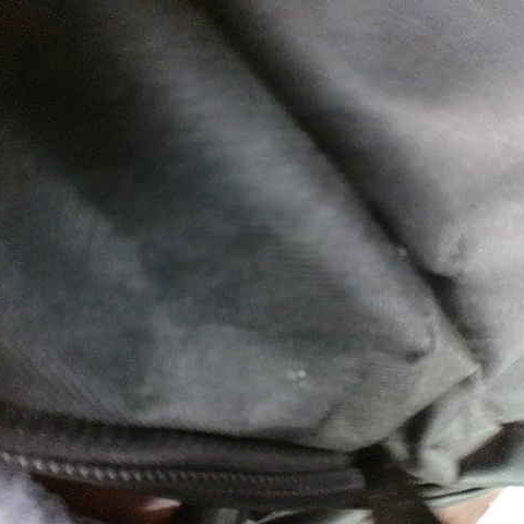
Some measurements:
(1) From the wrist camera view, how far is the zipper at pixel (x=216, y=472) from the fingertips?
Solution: 2.5 centimeters.
